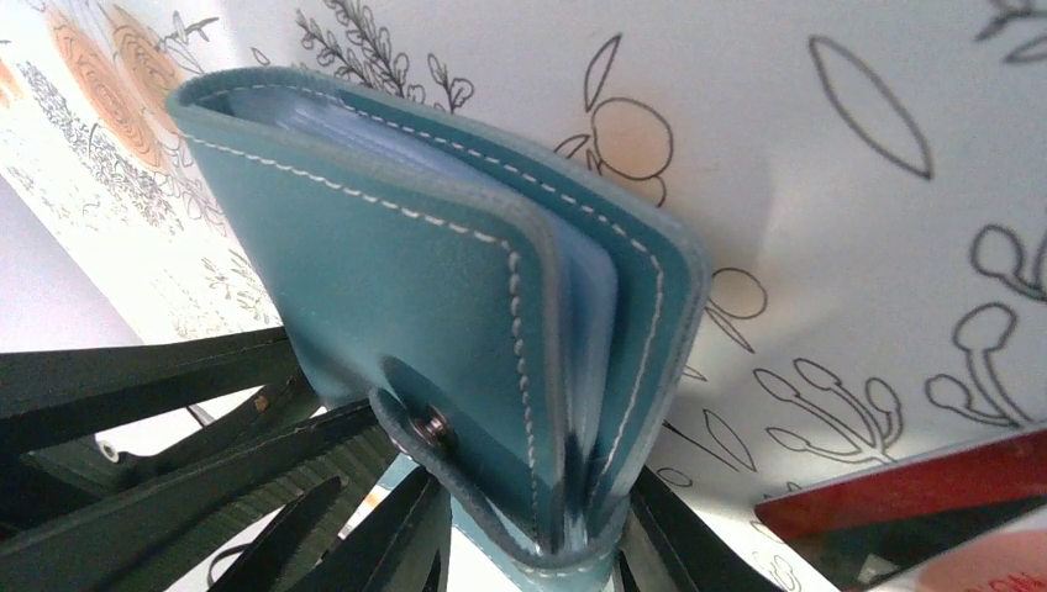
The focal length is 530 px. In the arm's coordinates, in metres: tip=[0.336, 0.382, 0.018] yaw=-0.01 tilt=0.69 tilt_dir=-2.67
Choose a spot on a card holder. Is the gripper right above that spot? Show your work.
Card holder: at (426, 252)
Where the gripper would land: (570, 445)
Error right in the picture ≈ -0.009 m
Error up in the picture ≈ 0.053 m
Picture right, in the arm's axes = (cos(yaw), sin(yaw)) = (cos(-0.01), sin(-0.01)) = (1.000, -0.010)
Picture up, in the arm's axes = (-sin(yaw), cos(yaw)) = (0.010, 1.000)
Move = error right * picture right + error up * picture up = -0.009 * (1.000, -0.010) + 0.053 * (0.010, 1.000) = (-0.008, 0.053) m
Target = tip + move = (0.336, 0.382) + (-0.008, 0.053) = (0.328, 0.435) m
Length of the move = sqrt((-0.008)^2 + 0.053^2) = 0.054 m
Lined up (within 0.02 m)? 0.054 >= 0.02, so no
